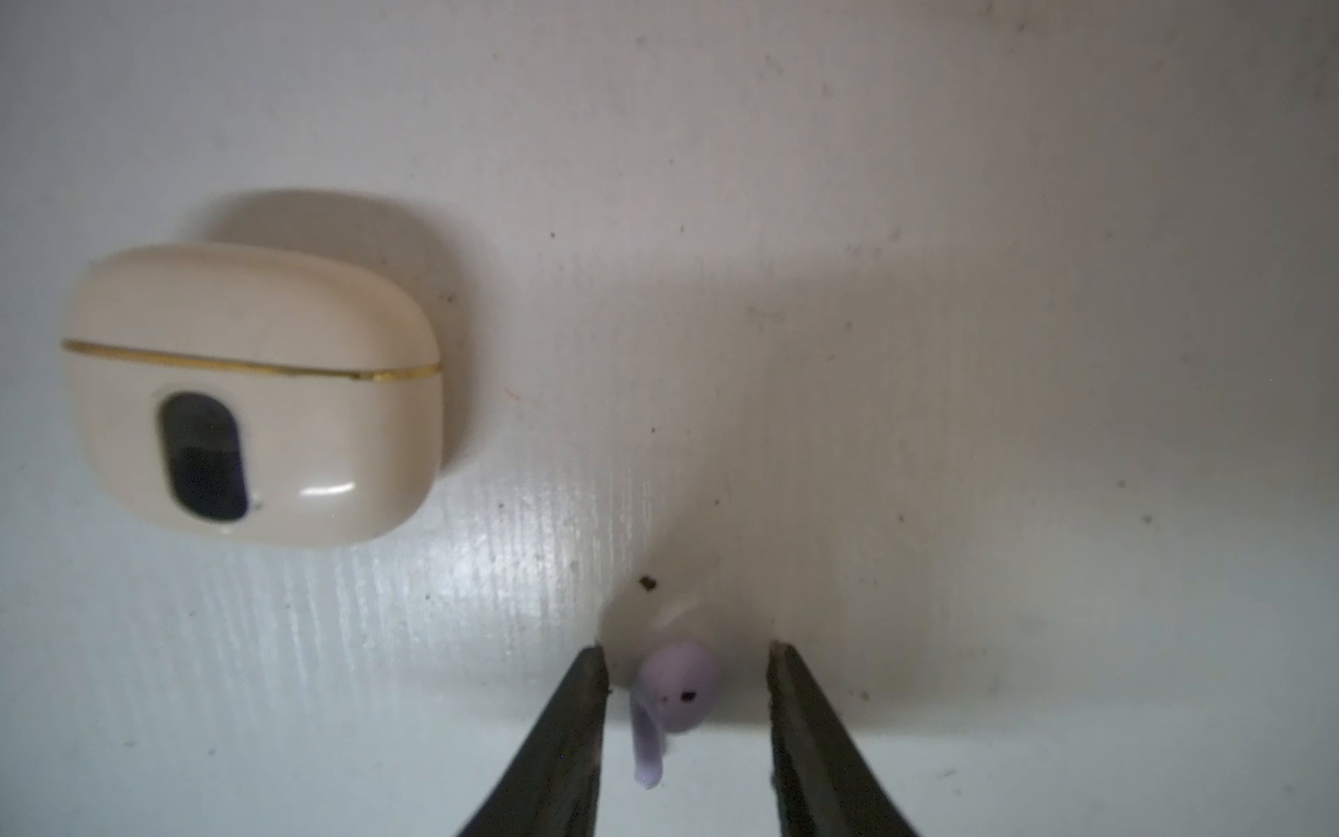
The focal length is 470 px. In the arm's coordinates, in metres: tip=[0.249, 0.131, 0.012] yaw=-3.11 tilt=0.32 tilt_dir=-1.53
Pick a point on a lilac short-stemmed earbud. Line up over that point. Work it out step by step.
Lilac short-stemmed earbud: at (676, 690)
Where the gripper would land: (683, 676)
Offset right in the picture ≈ -0.001 m
Offset up in the picture ≈ -0.003 m
Picture right, in the arm's axes = (cos(yaw), sin(yaw)) = (cos(-3.11), sin(-3.11)) = (-1.000, -0.032)
Picture up, in the arm's axes = (-sin(yaw), cos(yaw)) = (0.032, -1.000)
Move = offset right * picture right + offset up * picture up = -0.001 * (-1.000, -0.032) + (-0.003) * (0.032, -1.000) = (0.001, 0.003) m
Target = tip + move = (0.249, 0.131) + (0.001, 0.003) = (0.250, 0.134) m
Distance to move = sqrt(0.001^2 + 0.003^2) = 0.003 m
Lined up already (within 0.02 m)? 0.003 < 0.02, so yes
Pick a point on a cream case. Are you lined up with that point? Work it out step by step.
Cream case: at (253, 367)
Where the gripper would land: (683, 676)
Offset right in the picture ≈ -0.062 m
Offset up in the picture ≈ 0.059 m
Picture right, in the arm's axes = (cos(yaw), sin(yaw)) = (cos(-3.11), sin(-3.11)) = (-1.000, -0.032)
Picture up, in the arm's axes = (-sin(yaw), cos(yaw)) = (0.032, -1.000)
Move = offset right * picture right + offset up * picture up = -0.062 * (-1.000, -0.032) + 0.059 * (0.032, -1.000) = (0.064, -0.057) m
Target = tip + move = (0.249, 0.131) + (0.064, -0.057) = (0.313, 0.074) m
Distance to move = sqrt(0.064^2 + (-0.057)^2) = 0.086 m
Lined up (within 0.02 m)? 0.086 >= 0.02, so no
